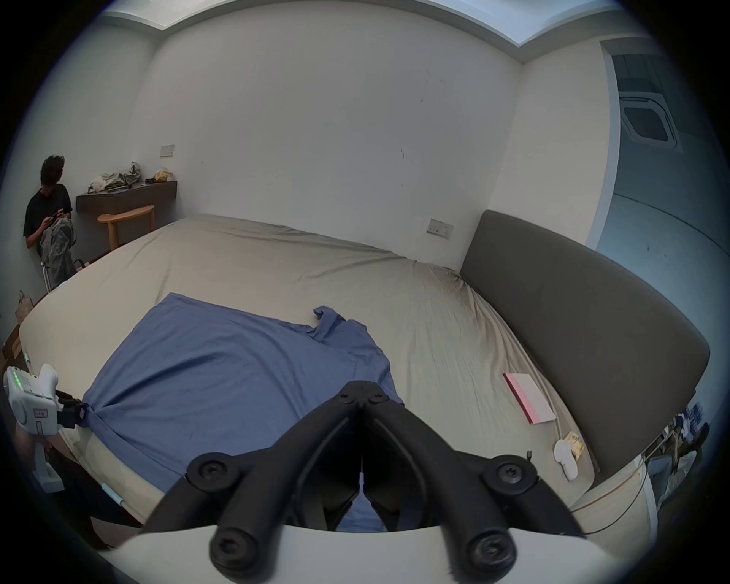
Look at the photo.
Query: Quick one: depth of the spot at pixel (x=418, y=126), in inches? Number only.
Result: 41.1
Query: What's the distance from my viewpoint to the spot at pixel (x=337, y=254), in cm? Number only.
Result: 112.7
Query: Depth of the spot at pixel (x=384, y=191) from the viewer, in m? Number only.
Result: 1.247
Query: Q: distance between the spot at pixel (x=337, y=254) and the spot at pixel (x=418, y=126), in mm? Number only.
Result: 953
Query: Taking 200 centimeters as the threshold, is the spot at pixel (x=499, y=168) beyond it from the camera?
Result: no
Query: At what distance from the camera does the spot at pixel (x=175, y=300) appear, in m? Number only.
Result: 0.483
